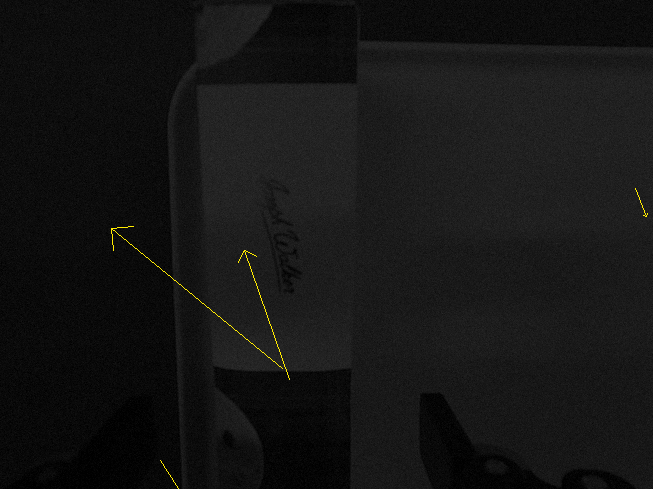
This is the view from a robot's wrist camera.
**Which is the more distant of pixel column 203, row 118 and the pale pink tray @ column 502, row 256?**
It's the pale pink tray @ column 502, row 256.

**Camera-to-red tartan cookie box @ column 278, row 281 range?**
The camera is 4.5 inches from the red tartan cookie box @ column 278, row 281.

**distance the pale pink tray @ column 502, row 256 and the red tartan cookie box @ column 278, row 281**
It's about 4.9 inches.

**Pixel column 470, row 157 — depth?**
It's 7.6 inches away.

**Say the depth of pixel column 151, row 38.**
Roughly 7.3 inches from the viewpoint.

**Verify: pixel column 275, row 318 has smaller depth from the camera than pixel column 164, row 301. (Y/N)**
Y.

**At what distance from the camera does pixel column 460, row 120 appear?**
Somewhere near 7.5 inches.

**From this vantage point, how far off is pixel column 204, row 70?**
It's roughly 4.1 inches from the lens.

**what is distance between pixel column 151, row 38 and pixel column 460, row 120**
About 5.2 inches, straight-line.

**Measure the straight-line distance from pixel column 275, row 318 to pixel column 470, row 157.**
4.7 inches or so.

